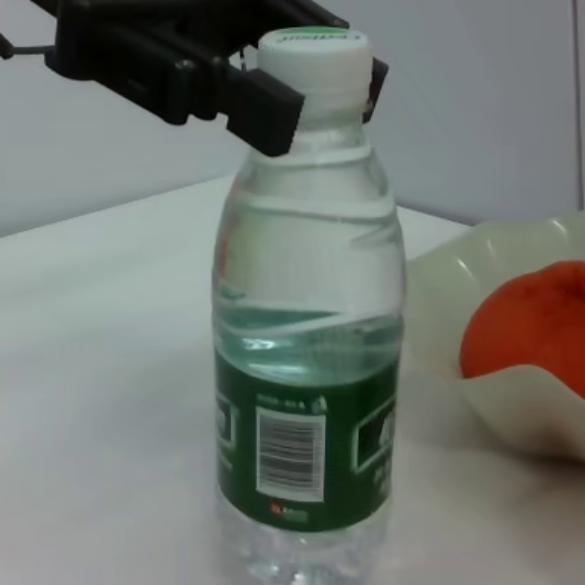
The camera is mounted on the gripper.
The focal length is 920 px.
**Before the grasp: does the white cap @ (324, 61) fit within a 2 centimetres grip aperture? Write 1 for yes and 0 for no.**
0

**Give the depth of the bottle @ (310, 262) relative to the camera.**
28.5 centimetres

